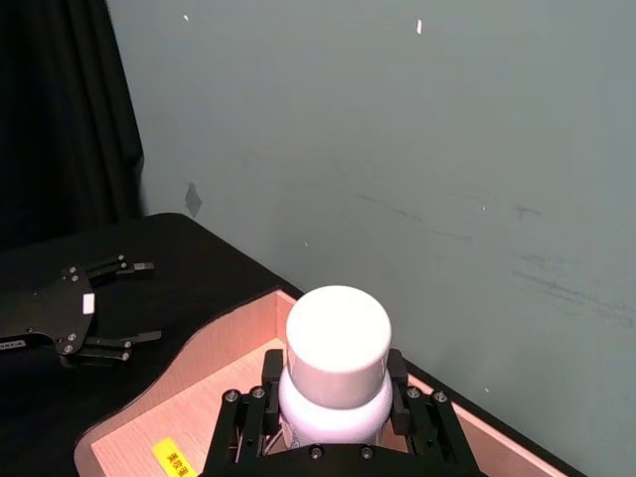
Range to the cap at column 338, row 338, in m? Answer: Maybe 0.121 meters.
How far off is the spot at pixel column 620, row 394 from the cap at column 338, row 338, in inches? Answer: It comes to 13.4 inches.
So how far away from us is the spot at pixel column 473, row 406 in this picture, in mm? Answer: It's 428 millimeters away.
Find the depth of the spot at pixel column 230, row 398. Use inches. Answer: Roughly 5.4 inches from the viewpoint.
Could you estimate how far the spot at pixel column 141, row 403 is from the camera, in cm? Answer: That's 29.5 centimeters.
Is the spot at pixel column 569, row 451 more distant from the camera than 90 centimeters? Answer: no
